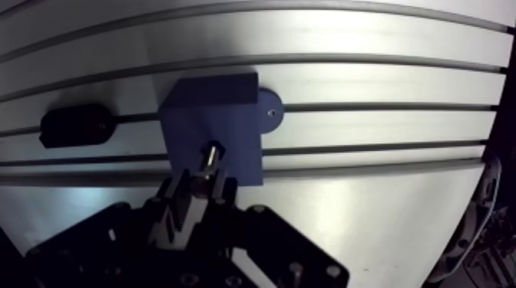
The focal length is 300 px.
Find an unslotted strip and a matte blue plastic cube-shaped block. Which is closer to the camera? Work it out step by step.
Unslotted strip: pixel (348, 34), depth ≈ 24.0 cm
Matte blue plastic cube-shaped block: pixel (208, 109), depth ≈ 20.8 cm
Compare the depths: 20.8 < 24.0
Closer to the camera: matte blue plastic cube-shaped block
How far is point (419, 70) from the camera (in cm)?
25.5
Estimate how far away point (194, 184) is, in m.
0.17
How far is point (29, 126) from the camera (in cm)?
29.0
